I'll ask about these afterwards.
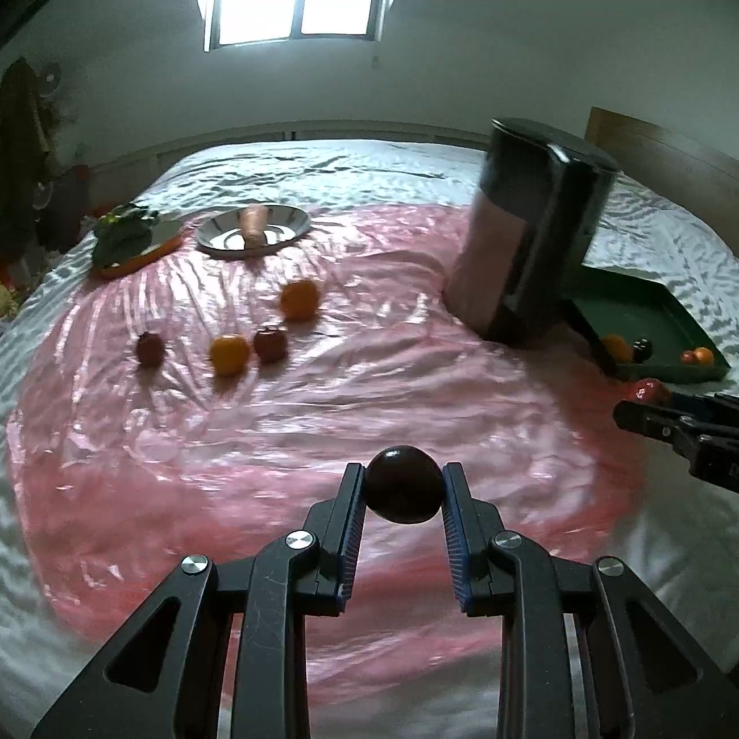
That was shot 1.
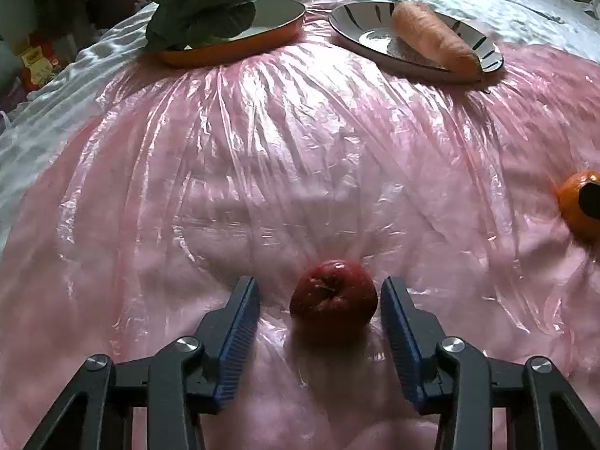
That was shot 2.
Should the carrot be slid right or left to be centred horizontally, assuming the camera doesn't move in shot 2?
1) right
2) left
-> 2
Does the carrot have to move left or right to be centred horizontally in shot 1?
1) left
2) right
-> 2
